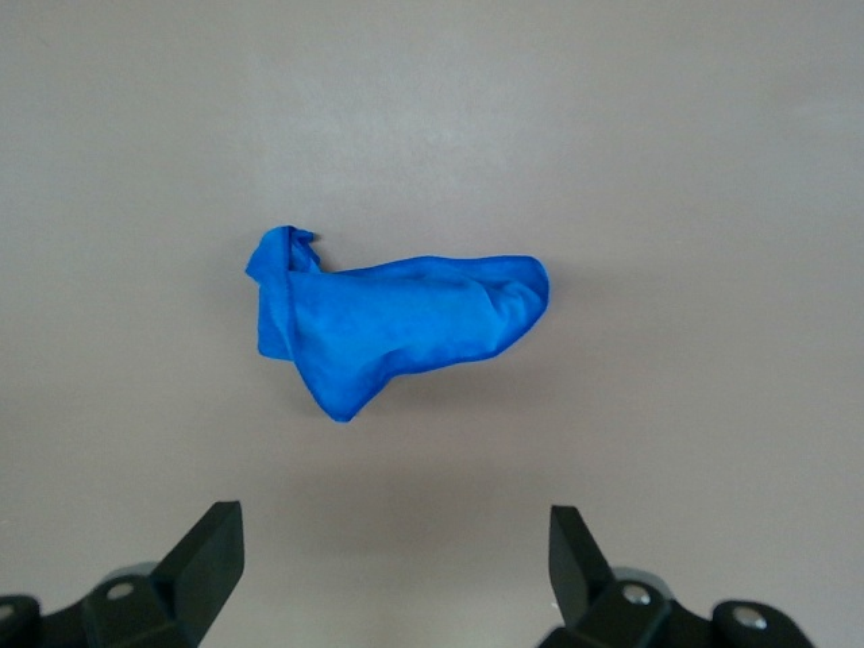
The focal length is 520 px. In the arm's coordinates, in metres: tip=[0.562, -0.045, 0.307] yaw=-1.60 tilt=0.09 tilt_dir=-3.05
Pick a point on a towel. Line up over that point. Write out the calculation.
Towel: pixel (355, 330)
Going straight down, the gripper lands at: (415, 326)
Error right in the picture: about -0.050 m
Error up in the picture: about -0.001 m
Picture right, in the arm's axes = (cos(yaw), sin(yaw)) = (cos(-1.60), sin(-1.60)) = (-0.029, -1.000)
Picture up, in the arm's axes = (-sin(yaw), cos(yaw)) = (1.000, -0.029)
Move = error right * picture right + error up * picture up = -0.050 * (-0.029, -1.000) + (-0.001) * (1.000, -0.029) = (0.000, 0.050) m
Goal = tip + move = (0.562, -0.045) + (0.000, 0.050) = (0.562, 0.005) m
Distance to move = sqrt(0.000^2 + 0.050^2) = 0.050 m
Lined up before the move (within 0.02 m)? 0.050 >= 0.02, so no
